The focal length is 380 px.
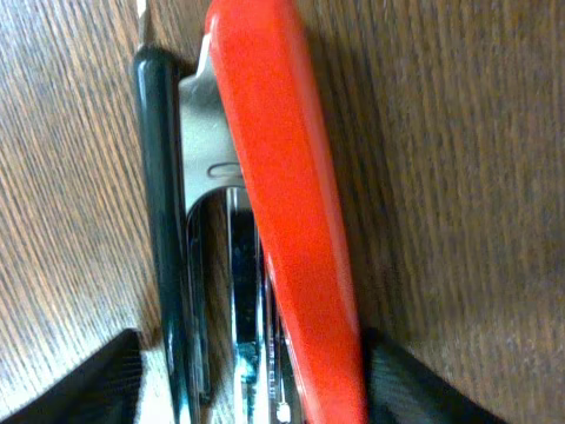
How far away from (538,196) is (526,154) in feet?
0.035

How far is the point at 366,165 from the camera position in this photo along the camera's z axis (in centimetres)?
9.3

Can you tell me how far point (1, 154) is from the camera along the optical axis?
8.9cm

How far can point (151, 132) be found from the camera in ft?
0.229

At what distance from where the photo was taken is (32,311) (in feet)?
0.323

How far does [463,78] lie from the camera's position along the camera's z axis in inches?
3.51

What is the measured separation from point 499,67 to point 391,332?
0.069 metres

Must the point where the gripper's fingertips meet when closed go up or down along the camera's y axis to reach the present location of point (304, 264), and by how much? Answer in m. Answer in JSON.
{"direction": "up", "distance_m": 0.024}

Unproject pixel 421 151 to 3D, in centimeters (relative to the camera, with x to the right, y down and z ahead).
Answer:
(3.3, -1.4, 9.2)

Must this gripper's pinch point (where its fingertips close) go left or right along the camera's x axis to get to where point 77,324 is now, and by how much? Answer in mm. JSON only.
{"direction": "left", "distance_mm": 48}

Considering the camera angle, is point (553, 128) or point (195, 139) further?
point (553, 128)

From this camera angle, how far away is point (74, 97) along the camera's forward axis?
0.284ft

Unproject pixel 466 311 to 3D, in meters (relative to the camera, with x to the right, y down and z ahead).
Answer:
(0.048, 0.026, 0.103)

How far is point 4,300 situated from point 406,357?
0.102m

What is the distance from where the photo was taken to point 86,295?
0.098 meters

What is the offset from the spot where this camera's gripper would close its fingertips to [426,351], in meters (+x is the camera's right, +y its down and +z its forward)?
(0.046, 0.004, 0.010)

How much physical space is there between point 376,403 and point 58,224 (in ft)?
0.286

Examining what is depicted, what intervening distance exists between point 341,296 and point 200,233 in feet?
0.121

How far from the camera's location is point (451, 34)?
8.7 centimetres

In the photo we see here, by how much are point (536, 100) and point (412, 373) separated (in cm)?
6.8

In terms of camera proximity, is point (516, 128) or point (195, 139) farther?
point (516, 128)

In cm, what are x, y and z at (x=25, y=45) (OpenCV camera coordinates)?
(-5.9, -3.8, 8.3)

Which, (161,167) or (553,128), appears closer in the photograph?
(161,167)

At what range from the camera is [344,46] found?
86 mm

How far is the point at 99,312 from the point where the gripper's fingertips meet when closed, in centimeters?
4.2
